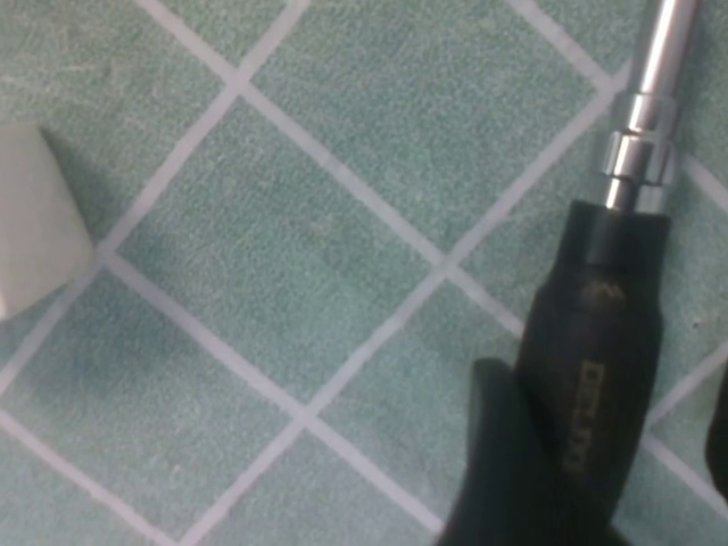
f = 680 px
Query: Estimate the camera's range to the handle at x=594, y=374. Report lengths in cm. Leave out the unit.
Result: 10.3
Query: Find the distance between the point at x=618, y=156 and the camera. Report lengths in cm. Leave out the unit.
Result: 10.6
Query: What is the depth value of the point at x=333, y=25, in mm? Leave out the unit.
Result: 113
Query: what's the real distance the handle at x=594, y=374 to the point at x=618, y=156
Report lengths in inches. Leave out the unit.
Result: 1.3
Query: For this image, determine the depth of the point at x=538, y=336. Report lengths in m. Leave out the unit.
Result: 0.109
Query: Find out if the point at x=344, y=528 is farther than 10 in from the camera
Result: No
